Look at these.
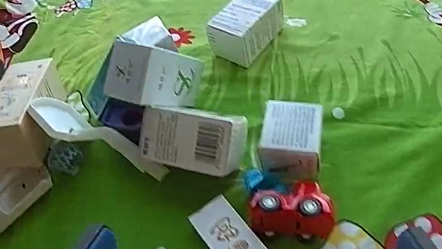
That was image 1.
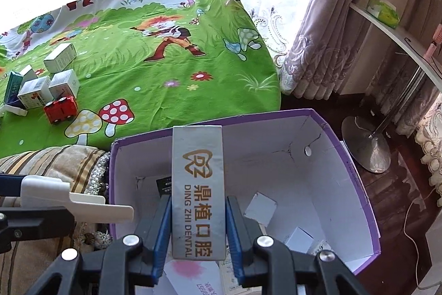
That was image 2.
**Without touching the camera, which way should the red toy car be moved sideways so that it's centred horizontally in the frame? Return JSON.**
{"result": "right"}

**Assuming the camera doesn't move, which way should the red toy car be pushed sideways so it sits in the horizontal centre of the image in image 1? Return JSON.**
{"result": "left"}

